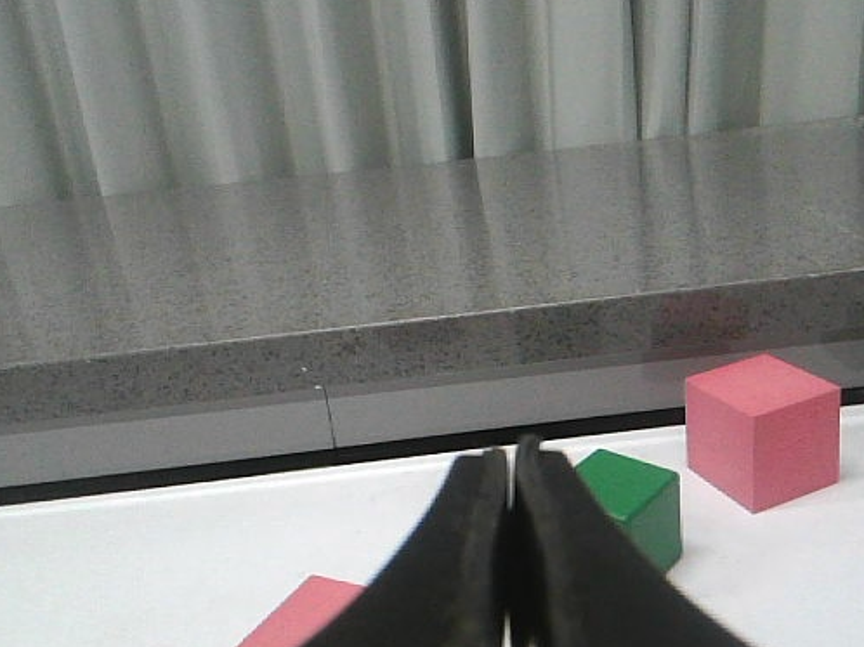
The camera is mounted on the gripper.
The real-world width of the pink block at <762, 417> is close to 82 millimeters.
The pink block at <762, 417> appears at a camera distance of 449 millimeters.
